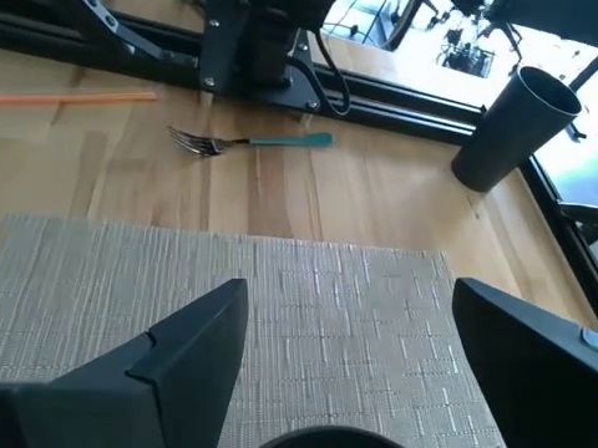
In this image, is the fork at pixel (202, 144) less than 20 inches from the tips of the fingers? yes
